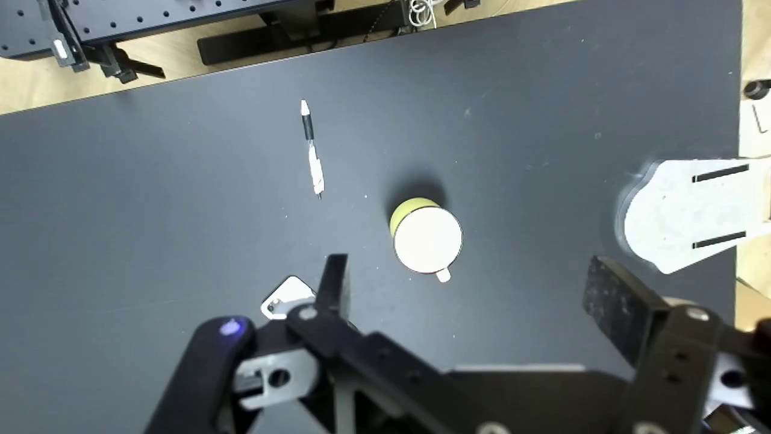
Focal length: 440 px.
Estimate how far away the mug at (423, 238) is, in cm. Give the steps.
Real size ~ 9.6 cm
Edge pixels: (411, 269), (437, 203)
Size in pixels = sqrt((437 - 411)**2 + (269 - 203)**2) = 71 px
Depth = focal length * real size / size in pixels = 440 * 9.6 / 71 = 59.5 cm
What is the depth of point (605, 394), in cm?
8.9
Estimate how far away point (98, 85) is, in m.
1.339
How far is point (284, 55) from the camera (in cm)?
136.0
